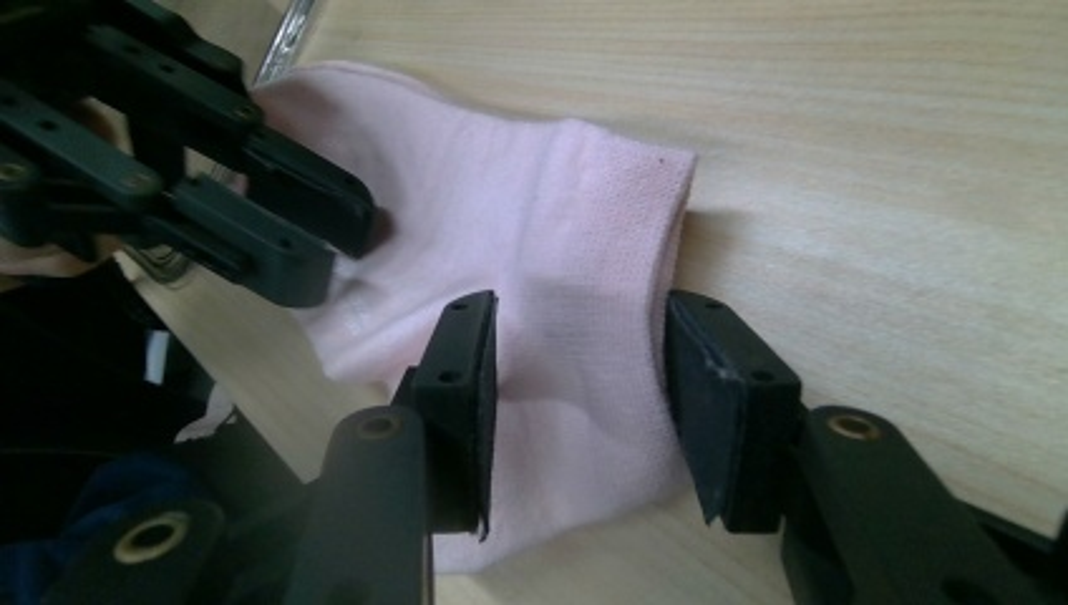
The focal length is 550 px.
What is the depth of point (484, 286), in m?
0.128
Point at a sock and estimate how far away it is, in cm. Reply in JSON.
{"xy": [555, 253], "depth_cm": 9.6}
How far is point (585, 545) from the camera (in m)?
0.112
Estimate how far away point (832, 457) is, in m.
0.061
